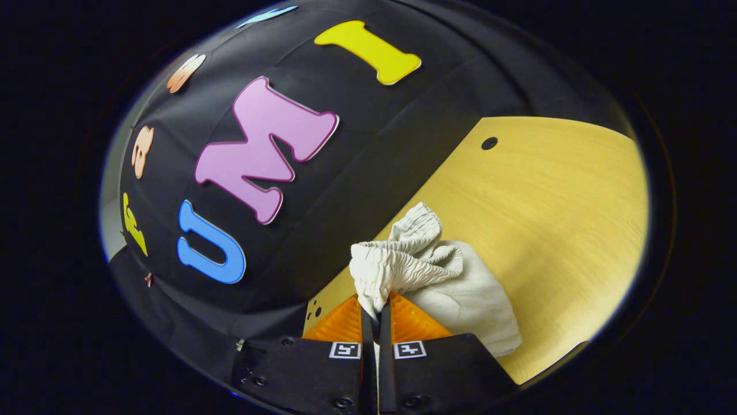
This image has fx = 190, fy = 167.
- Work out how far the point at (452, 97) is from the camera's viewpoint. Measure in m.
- Approximately 0.407 m.
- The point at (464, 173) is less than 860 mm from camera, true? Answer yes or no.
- Yes.
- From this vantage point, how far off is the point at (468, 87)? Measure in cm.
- Approximately 39.5 cm.
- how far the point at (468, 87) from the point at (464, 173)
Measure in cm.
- Approximately 35.7 cm.
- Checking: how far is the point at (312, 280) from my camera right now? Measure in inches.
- Approximately 24.2 in.
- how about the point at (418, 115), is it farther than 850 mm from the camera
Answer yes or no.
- No.
